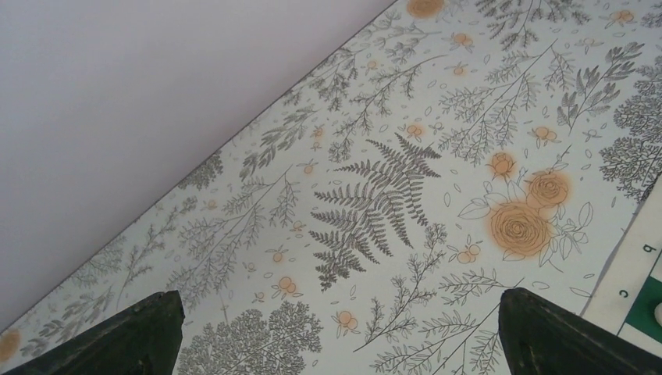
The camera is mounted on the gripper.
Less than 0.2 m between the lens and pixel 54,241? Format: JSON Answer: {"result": false}
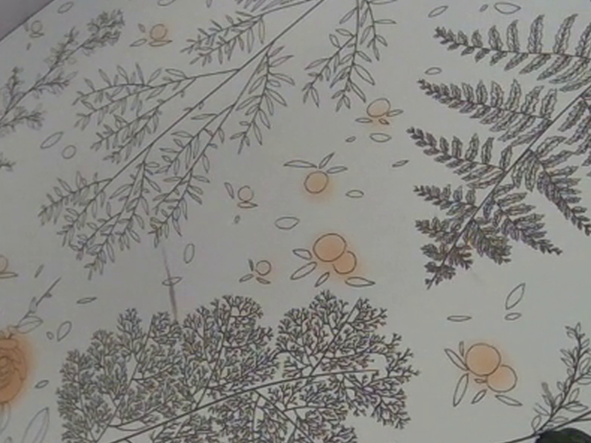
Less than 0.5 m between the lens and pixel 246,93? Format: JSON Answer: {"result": true}
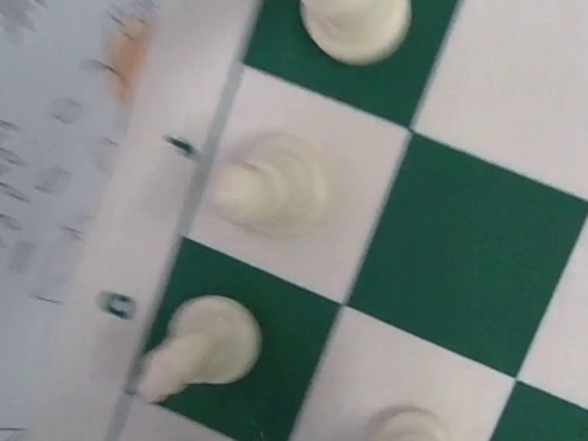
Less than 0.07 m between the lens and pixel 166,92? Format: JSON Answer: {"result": false}
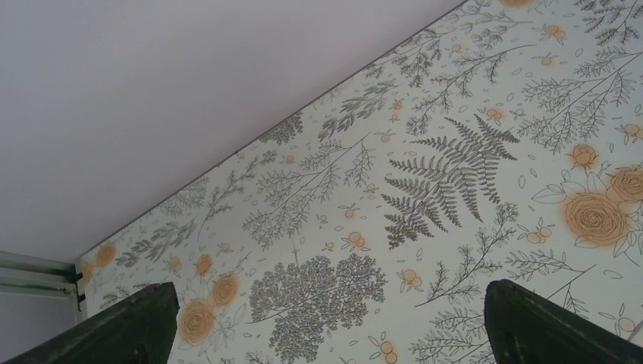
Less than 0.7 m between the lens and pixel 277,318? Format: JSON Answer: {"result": true}
